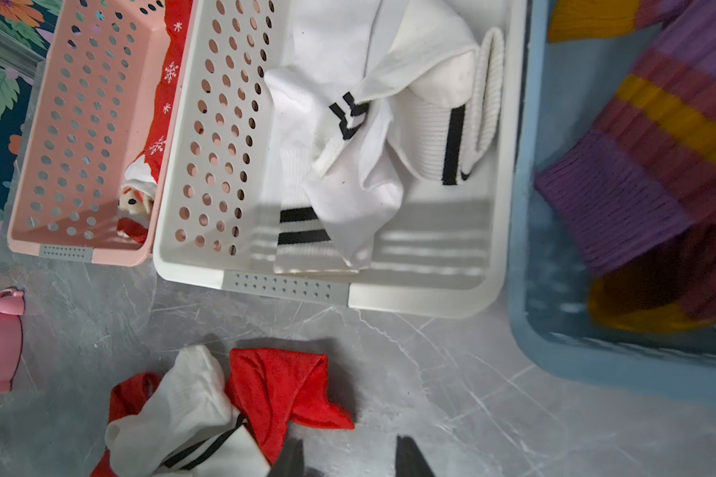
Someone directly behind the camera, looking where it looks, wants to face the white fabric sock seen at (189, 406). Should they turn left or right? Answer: Left
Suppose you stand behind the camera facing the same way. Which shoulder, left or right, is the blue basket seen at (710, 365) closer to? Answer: Right
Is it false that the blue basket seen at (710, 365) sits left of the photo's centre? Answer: Yes
